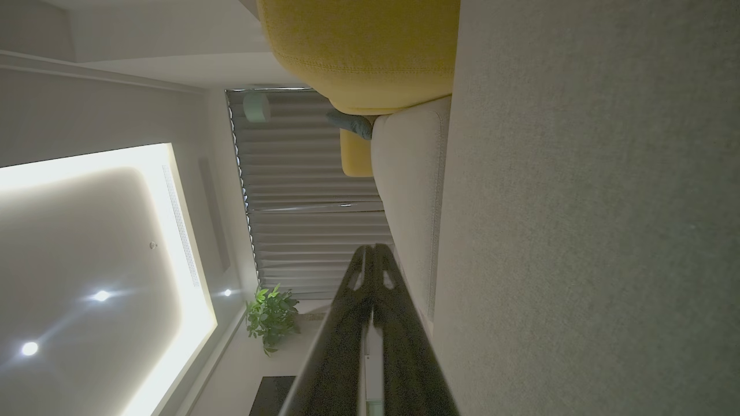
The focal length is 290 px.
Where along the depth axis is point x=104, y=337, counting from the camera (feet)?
6.2 ft

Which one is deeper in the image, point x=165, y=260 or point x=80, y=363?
Point x=165, y=260

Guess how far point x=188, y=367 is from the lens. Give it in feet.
9.3 ft

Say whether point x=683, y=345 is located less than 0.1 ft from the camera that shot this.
Nope

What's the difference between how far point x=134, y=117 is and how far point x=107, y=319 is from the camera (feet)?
1.4 ft

